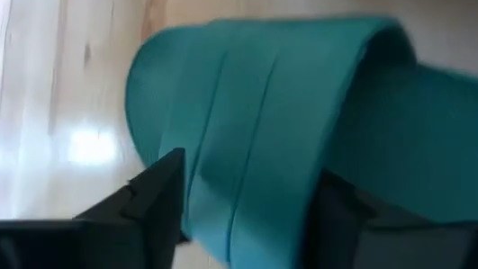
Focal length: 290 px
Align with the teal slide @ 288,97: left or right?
right
